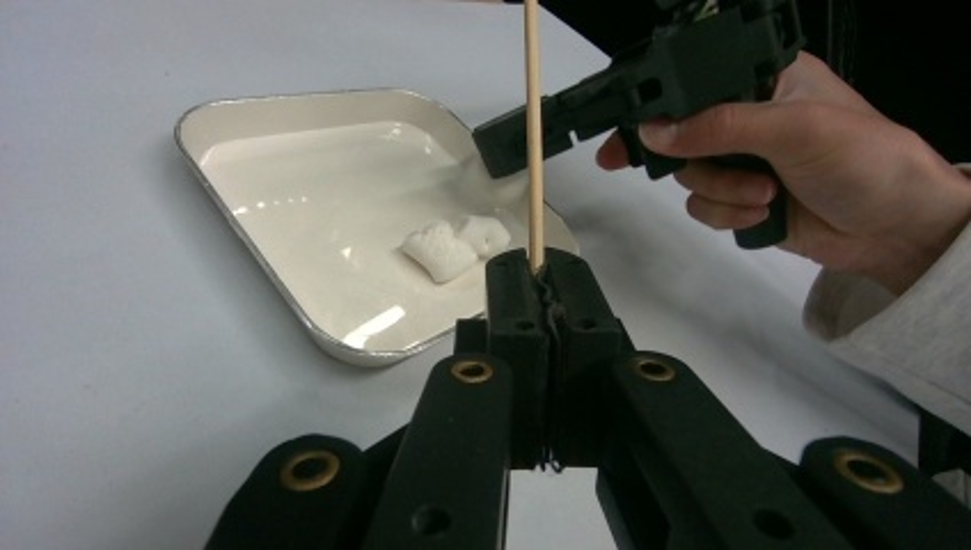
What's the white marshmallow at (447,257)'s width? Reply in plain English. 0.018 metres
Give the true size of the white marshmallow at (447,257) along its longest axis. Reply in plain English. Around 0.027 metres, longest side.
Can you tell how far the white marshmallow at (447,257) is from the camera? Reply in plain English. The white marshmallow at (447,257) sits about 0.218 metres away.
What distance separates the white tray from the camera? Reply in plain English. Close to 0.249 metres.
